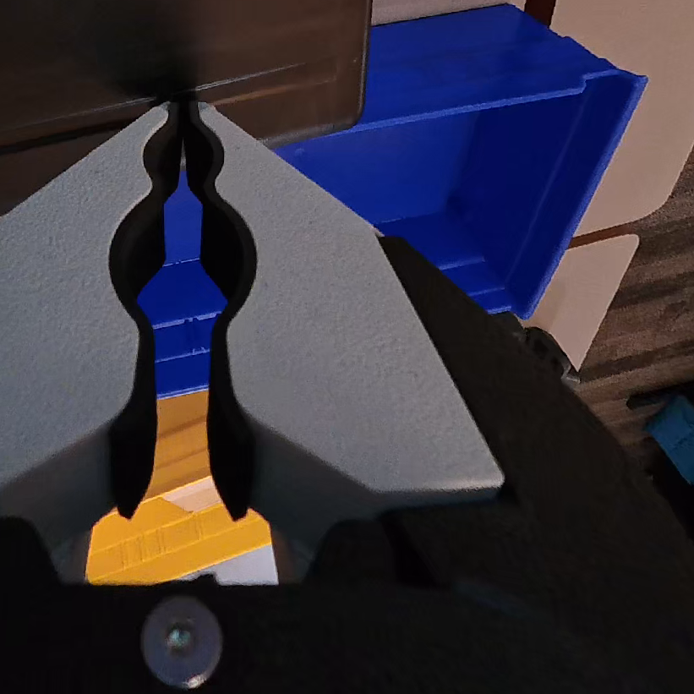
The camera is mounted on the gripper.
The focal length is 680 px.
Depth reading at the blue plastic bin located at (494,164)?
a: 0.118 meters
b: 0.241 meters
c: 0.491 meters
c: 0.491 meters
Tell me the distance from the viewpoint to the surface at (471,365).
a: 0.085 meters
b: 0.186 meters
a: 0.085 meters
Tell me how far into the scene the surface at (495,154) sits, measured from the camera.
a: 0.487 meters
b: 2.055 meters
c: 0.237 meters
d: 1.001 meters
a: 0.487 meters
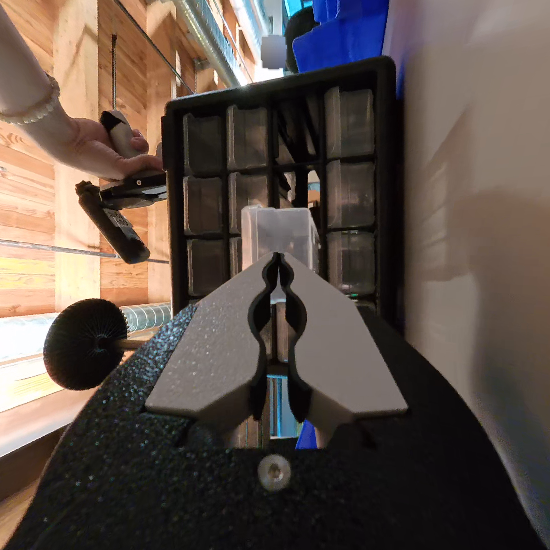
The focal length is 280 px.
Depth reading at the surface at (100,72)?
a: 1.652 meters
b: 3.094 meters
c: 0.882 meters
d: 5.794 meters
b: 3.094 meters
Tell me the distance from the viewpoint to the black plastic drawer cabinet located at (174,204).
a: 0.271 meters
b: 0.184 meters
a: 0.271 meters
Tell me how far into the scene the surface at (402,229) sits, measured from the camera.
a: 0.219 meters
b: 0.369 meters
a: 0.219 meters
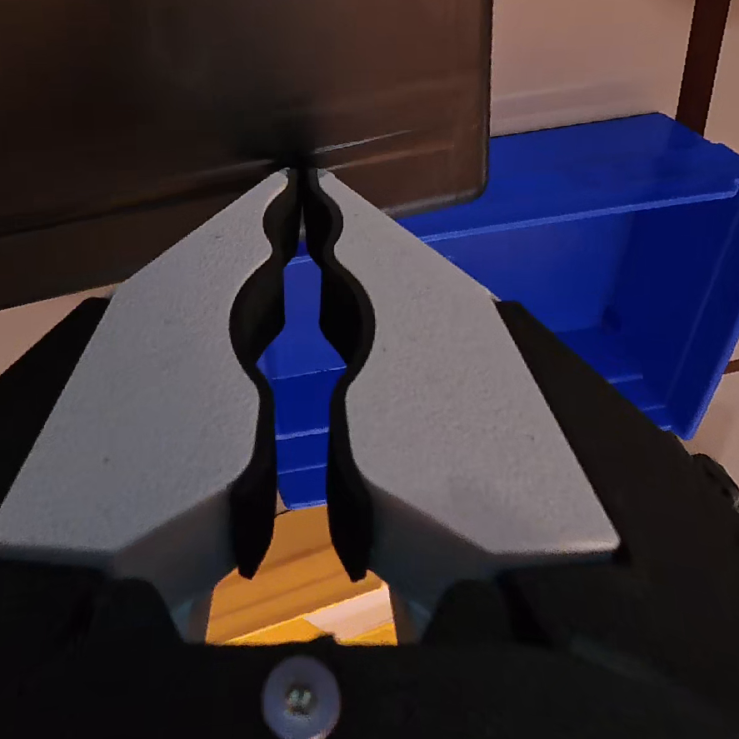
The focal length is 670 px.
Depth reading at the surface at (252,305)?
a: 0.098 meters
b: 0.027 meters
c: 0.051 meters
a: 0.098 meters
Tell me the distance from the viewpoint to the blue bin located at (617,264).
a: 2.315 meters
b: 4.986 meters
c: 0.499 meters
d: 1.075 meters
c: 0.499 meters
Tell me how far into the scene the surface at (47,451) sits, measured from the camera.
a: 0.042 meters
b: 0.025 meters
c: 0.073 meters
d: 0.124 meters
c: 0.073 meters
